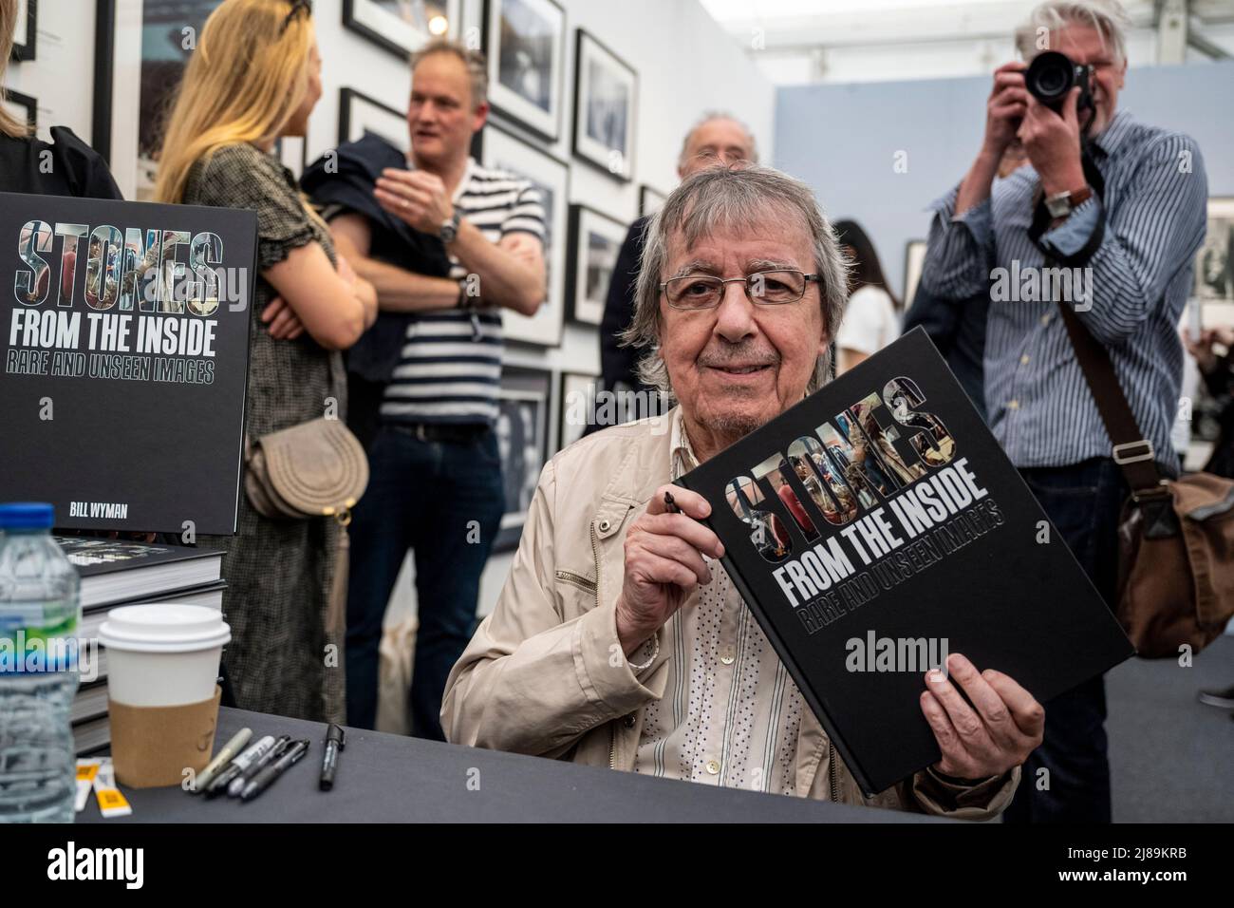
camera to the man's eyeglasses at 754,288 distance pls
It's 1.424 m away.
The framed photograph on wall at 555,226 vs the white coffee cup at 163,653, which is nearer the lens?
The white coffee cup is in front.
Estimate the distance between the camera and the cardboard cup sleeve at 161,742.
About 1.016 m from the camera.
Could you estimate how far the coffee cup lid at 163,628 is from the camera?
Close to 1.000 m.
Which one is farther, camera-wise: the surface at 897,625 or the surface at 766,760?
I think the surface at 766,760.
If you measured straight from the framed photograph on wall at 555,226 to the coffee cup lid at 163,628 with a ruler, what would you get?
It comes to 2.901 m.
